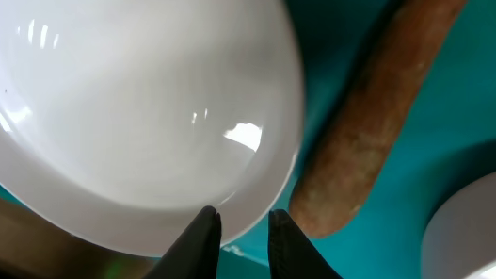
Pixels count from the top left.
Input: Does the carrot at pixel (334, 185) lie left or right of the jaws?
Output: right
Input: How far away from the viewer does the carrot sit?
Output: 4.6 inches
